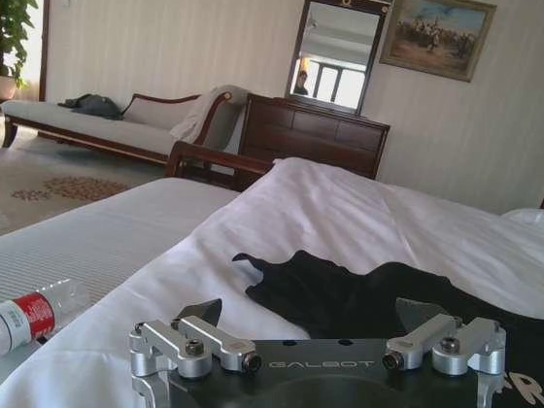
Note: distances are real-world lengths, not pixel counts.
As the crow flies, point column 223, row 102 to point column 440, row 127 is 193.0 cm.
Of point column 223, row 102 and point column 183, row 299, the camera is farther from point column 223, row 102.
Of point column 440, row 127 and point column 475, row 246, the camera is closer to point column 475, row 246.
